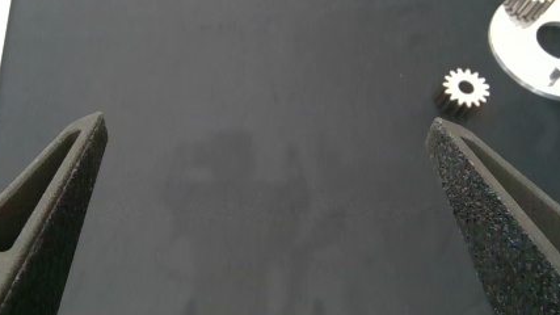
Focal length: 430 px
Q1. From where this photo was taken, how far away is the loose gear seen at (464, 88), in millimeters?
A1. Depth: 432 millimeters.

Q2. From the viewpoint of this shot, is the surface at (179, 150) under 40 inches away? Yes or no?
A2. yes

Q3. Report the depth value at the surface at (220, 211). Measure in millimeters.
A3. The camera is 390 millimeters from the surface at (220, 211).

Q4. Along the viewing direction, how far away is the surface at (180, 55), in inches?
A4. Around 17.8 inches.

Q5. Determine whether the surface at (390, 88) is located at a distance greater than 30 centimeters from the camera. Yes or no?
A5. yes

